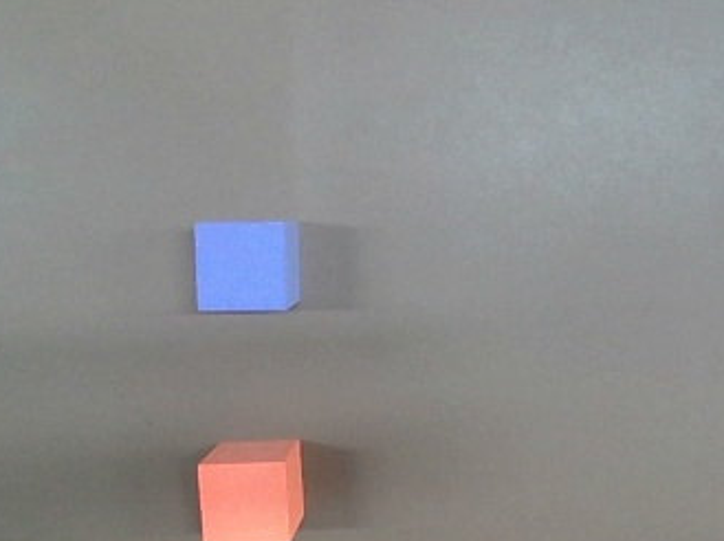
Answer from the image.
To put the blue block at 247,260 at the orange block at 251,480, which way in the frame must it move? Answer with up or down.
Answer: down
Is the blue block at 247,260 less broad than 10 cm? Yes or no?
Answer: yes
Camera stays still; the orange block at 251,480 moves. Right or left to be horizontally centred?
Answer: right
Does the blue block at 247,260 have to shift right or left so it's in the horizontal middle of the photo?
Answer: right
